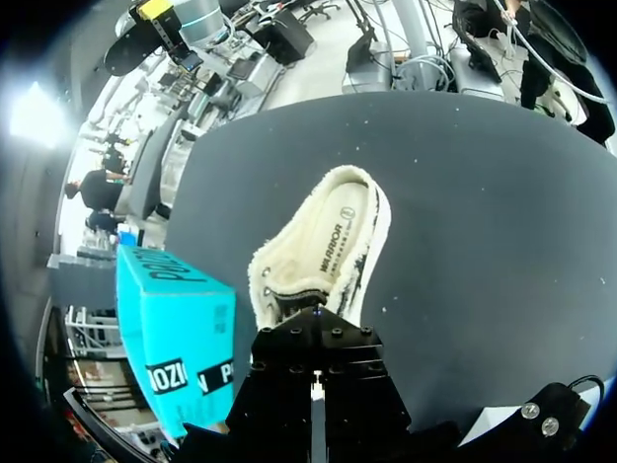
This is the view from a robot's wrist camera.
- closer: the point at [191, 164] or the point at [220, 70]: The point at [191, 164]
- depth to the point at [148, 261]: 32.3 centimeters
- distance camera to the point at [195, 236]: 41.6 centimeters
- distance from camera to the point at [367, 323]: 20.1 centimeters
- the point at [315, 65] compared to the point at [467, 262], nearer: The point at [467, 262]
